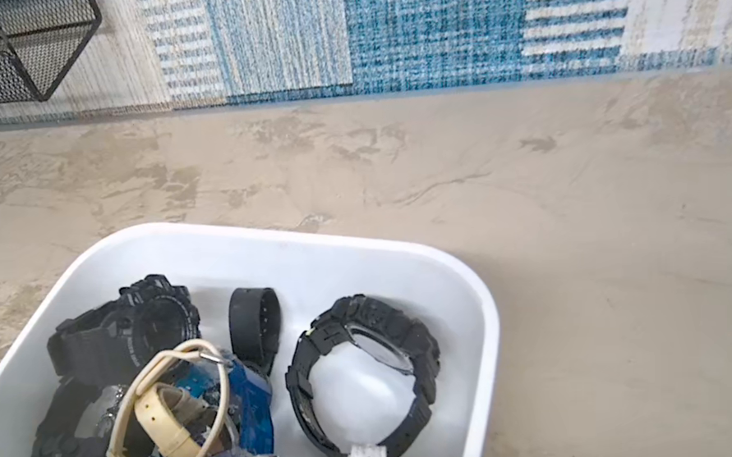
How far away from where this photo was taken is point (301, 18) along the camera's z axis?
0.531m

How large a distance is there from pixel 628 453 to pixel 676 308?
0.089m

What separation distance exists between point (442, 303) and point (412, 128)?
0.219 metres

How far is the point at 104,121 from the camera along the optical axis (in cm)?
57.7

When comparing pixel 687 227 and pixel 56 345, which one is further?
pixel 687 227

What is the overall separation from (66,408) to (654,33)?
19.55 inches

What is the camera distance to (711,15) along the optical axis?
1.610 ft

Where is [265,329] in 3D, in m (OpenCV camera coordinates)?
(-0.061, 0.056, 0.322)

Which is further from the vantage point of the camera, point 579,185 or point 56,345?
point 579,185

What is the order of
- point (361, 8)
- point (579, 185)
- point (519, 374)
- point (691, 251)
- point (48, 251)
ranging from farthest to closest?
1. point (361, 8)
2. point (48, 251)
3. point (579, 185)
4. point (691, 251)
5. point (519, 374)

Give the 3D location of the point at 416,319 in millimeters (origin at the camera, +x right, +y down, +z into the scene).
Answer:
(22, 42, 278)

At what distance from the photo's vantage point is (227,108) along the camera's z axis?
556 mm

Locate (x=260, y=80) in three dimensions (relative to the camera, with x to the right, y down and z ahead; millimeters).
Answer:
(-111, -136, 573)

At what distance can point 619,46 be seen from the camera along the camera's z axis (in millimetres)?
512

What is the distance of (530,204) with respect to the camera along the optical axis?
1.315ft

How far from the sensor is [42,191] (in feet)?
1.640

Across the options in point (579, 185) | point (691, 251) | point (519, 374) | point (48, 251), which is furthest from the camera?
point (48, 251)

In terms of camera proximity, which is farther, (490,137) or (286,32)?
(286,32)

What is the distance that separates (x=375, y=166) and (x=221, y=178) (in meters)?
0.130

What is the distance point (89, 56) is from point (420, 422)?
0.520 metres

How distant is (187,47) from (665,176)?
418 millimetres

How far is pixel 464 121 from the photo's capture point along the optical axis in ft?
1.554

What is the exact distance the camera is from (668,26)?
0.499 metres
